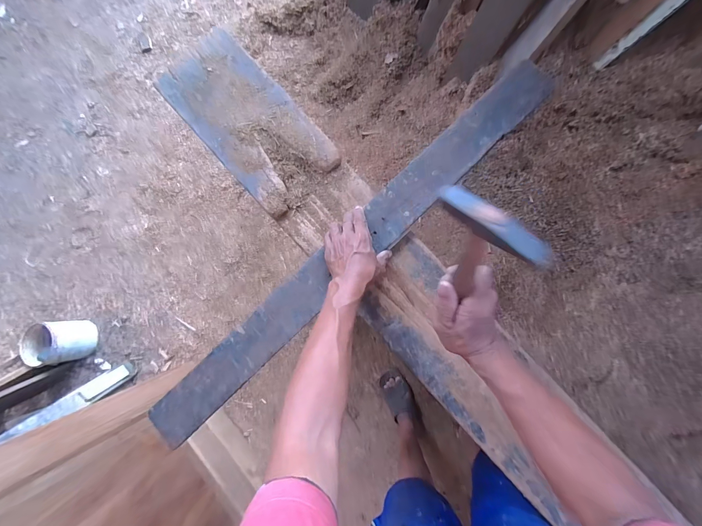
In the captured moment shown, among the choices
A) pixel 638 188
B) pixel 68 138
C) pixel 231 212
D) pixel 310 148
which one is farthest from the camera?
pixel 68 138

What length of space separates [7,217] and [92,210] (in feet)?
1.947

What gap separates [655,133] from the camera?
685mm

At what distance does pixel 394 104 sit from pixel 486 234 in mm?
1091

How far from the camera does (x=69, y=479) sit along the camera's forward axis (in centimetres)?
78.5

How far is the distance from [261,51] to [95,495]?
1.756m

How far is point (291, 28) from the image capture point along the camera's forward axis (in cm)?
137.6

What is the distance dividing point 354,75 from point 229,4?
811mm

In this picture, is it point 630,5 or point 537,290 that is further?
point 537,290

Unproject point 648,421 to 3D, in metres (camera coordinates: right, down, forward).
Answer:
(0.821, 0.438, 0.829)

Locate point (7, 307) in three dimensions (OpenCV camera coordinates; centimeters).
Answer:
(-175.5, 22.8, 153.4)

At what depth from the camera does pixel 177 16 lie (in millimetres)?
1488

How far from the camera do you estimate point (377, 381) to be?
1230 mm

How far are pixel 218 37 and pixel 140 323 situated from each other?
127.6 centimetres

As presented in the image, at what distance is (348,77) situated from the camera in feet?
4.118

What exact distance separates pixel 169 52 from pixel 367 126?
1.119 meters

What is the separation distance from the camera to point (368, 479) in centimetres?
118.8

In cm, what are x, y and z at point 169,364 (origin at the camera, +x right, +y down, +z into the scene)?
(-80.9, 45.2, 133.5)

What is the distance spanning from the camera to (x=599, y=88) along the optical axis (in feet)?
2.340

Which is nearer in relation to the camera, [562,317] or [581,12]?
[581,12]

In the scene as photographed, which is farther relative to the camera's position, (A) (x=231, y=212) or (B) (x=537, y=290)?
(A) (x=231, y=212)

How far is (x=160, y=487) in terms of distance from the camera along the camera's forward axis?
89.0 cm

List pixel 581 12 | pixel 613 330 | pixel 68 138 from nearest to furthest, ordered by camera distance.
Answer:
pixel 581 12
pixel 613 330
pixel 68 138
